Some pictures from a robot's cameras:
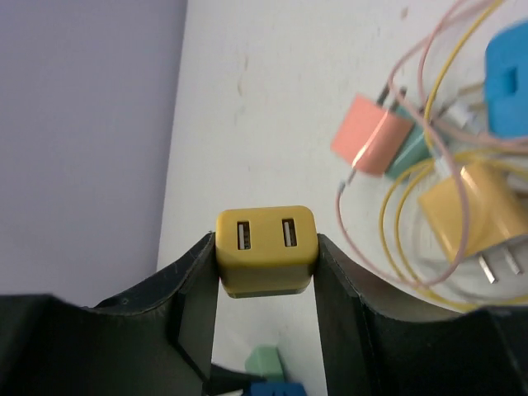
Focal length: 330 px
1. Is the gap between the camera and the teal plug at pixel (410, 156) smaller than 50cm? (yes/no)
Yes.
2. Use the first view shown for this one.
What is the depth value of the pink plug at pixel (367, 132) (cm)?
~21.0cm.
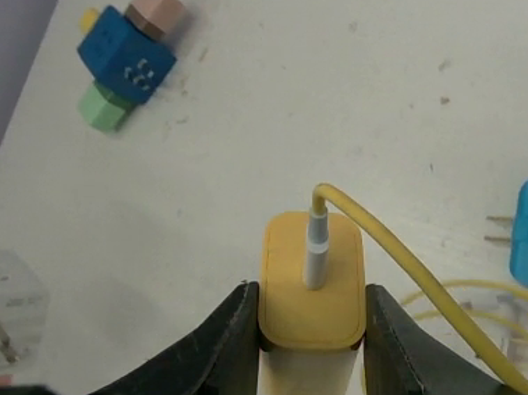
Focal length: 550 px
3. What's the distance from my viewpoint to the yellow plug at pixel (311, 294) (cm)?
~13.7cm.
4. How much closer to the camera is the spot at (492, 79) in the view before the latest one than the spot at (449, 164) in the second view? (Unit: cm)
16.6cm.
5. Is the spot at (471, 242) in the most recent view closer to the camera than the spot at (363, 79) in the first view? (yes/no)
No.
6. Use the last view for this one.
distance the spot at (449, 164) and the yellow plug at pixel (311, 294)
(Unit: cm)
~24.6cm.
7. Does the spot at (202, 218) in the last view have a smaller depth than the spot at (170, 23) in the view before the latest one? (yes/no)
Yes.
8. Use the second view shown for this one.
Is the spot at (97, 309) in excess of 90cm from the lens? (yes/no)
No.
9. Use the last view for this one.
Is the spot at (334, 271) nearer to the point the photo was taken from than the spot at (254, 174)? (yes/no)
Yes.
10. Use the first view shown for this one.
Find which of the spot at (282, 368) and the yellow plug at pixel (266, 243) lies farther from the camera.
The spot at (282, 368).
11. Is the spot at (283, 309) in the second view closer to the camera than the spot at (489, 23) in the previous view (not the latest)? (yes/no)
Yes.
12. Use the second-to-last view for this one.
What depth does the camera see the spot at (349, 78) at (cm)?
~29.8cm.
